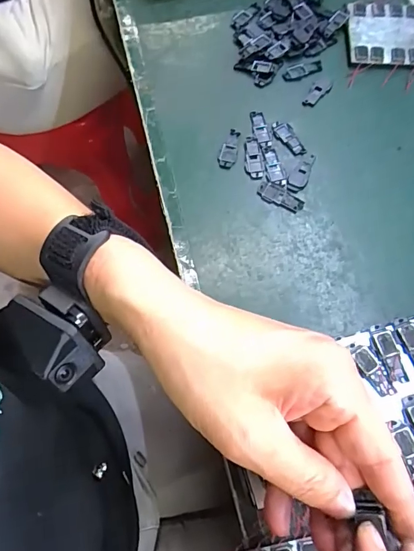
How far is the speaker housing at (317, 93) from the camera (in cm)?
39.8
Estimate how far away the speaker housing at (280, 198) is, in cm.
35.6
